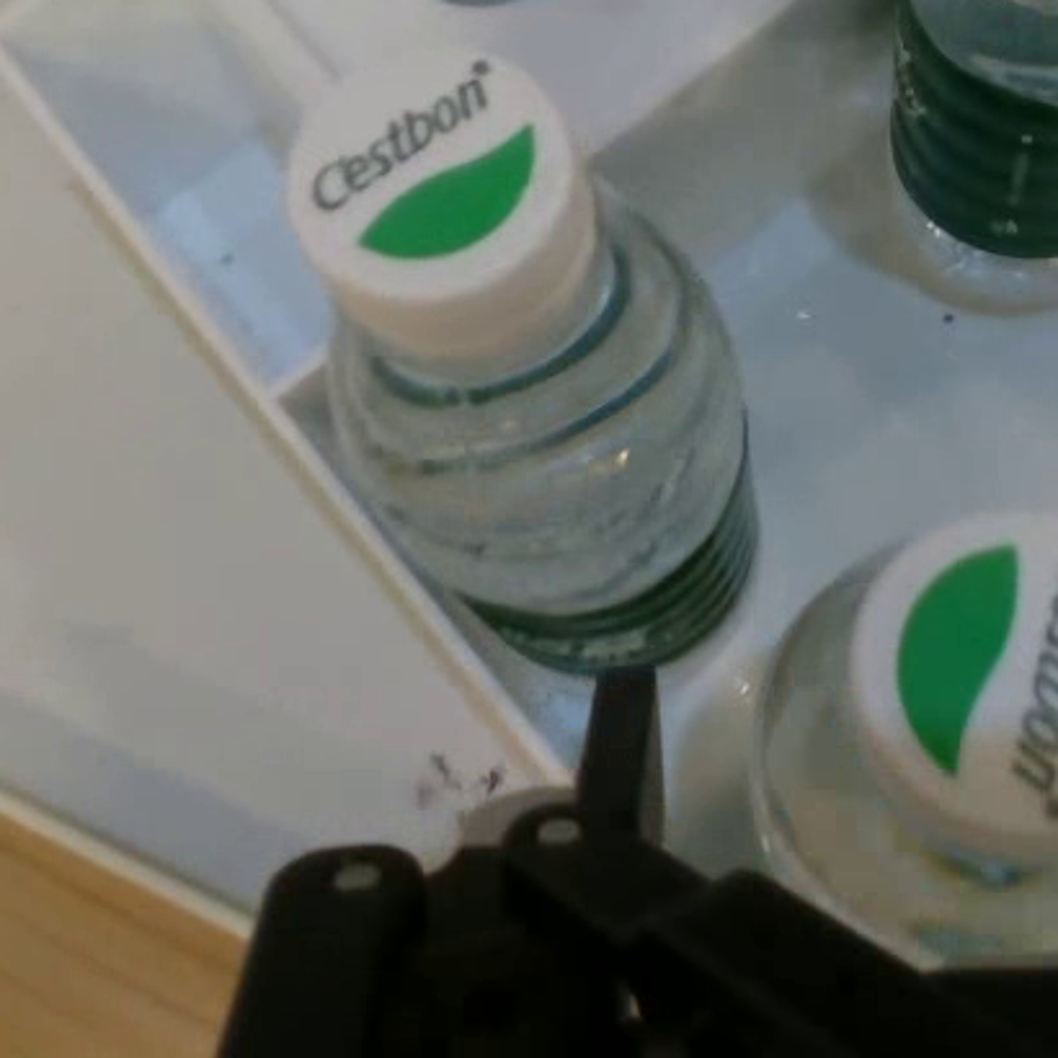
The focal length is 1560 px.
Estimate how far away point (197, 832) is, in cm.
34.2
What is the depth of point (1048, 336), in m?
0.36
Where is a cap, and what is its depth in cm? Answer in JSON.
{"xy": [1018, 656], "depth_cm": 14.6}
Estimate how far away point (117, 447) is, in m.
0.37
